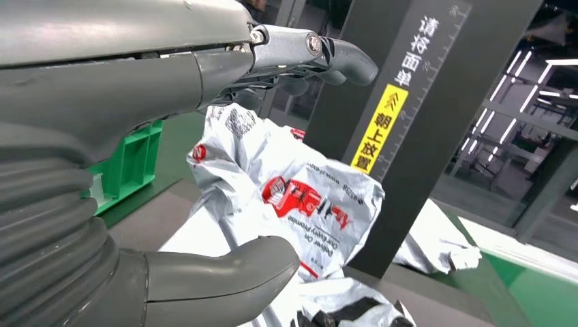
does the spot at pixel x=447, y=255 exceed 9 inches in distance from the camera
(Y/N)
Y
